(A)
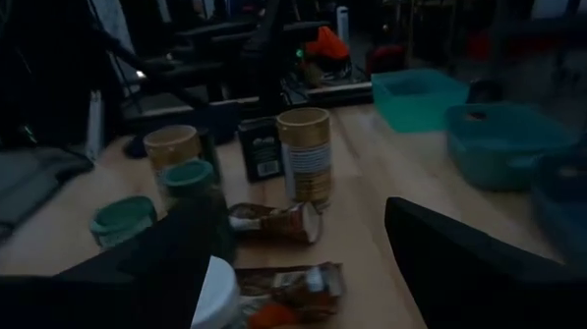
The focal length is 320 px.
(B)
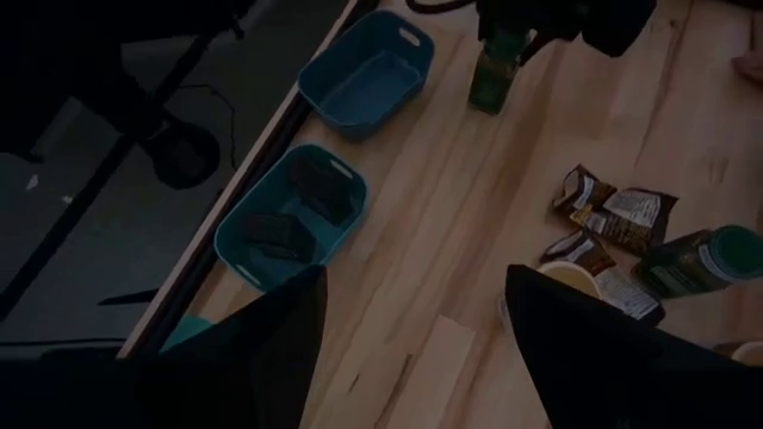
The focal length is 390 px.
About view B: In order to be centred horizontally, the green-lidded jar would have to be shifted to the left.
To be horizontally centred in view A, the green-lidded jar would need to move right.
